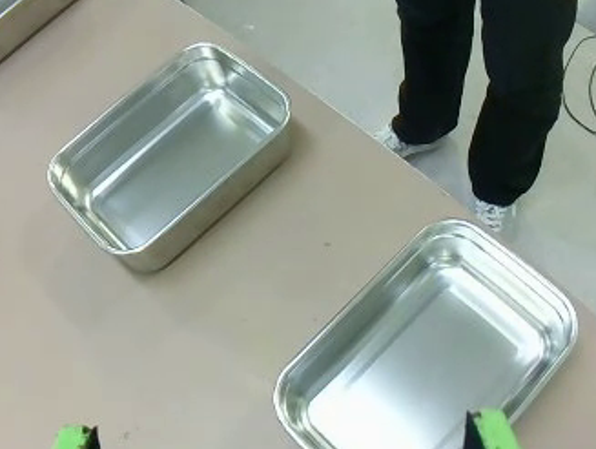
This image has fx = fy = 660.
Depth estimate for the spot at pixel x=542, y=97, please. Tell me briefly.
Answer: The distance from the camera to the spot at pixel x=542, y=97 is 1090 mm.
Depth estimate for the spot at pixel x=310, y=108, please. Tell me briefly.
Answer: The distance from the camera to the spot at pixel x=310, y=108 is 567 mm.
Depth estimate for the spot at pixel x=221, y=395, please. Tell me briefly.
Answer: The distance from the camera to the spot at pixel x=221, y=395 is 462 mm.
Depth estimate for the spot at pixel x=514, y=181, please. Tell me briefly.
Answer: The distance from the camera to the spot at pixel x=514, y=181 is 1339 mm.
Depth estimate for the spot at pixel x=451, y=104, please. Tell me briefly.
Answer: The distance from the camera to the spot at pixel x=451, y=104 is 1456 mm.
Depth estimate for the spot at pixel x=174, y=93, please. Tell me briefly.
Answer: The distance from the camera to the spot at pixel x=174, y=93 is 564 mm.
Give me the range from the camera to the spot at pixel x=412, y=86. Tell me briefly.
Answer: The estimated depth of the spot at pixel x=412, y=86 from the camera is 1411 mm.
